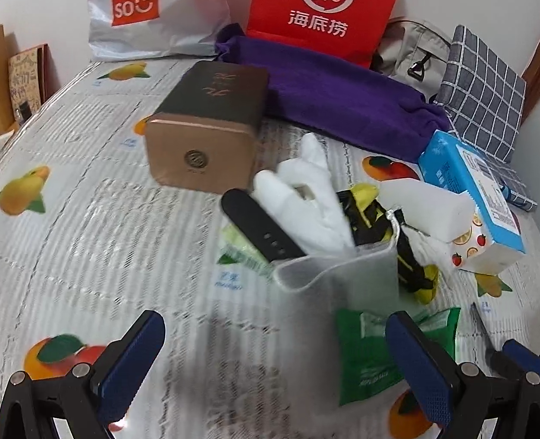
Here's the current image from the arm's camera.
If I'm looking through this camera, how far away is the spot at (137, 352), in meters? 0.078m
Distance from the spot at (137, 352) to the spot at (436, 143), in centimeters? 33.2cm
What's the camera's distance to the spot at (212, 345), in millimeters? 140mm
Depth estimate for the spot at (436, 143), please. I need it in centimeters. 25.8cm
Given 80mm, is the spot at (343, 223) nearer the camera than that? no
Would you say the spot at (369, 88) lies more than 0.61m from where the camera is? no
